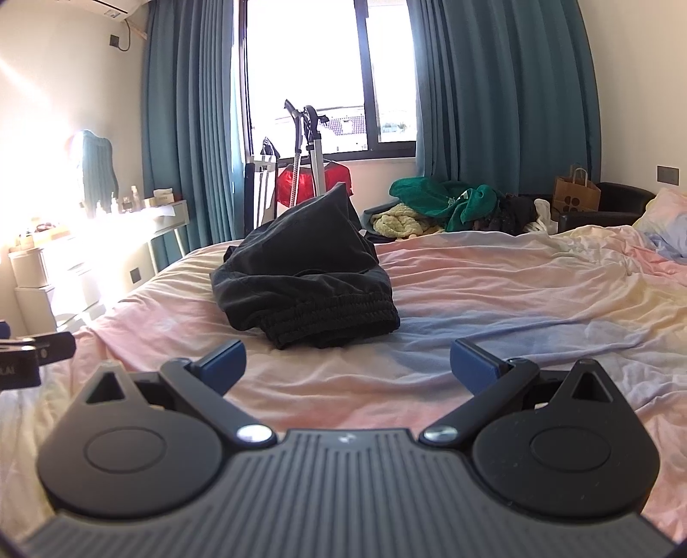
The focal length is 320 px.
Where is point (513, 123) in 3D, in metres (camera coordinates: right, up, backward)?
(1.014, 0.867, -1.651)

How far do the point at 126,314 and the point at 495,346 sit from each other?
0.633m

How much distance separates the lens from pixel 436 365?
0.368 meters

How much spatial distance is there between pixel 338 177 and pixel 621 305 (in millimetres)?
1424

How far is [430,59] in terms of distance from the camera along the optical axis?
1.609m

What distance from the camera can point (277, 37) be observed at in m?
1.901

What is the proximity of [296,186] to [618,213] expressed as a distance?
155.0 centimetres

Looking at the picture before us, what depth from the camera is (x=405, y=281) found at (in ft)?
2.107

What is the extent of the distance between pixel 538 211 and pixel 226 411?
1.733 metres

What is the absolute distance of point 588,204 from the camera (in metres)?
1.454

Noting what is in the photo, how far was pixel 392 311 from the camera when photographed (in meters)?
0.445

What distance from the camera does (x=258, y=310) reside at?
45.4 centimetres

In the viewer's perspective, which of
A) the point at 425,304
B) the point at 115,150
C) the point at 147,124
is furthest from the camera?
the point at 147,124

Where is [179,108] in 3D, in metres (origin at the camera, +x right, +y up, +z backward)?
(-1.213, 1.113, -1.853)

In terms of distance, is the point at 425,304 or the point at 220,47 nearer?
the point at 425,304

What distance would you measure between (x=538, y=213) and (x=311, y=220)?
134.1 cm

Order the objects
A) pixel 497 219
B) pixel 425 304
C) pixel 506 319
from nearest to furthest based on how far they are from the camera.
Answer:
pixel 506 319, pixel 425 304, pixel 497 219

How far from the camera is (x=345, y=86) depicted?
1.973m

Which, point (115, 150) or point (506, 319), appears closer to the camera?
point (506, 319)

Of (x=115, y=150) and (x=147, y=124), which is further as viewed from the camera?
(x=147, y=124)

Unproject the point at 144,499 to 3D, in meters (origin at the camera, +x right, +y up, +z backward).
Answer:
(-0.033, -0.038, -0.032)

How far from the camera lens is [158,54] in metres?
1.693

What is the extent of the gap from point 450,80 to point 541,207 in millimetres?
934
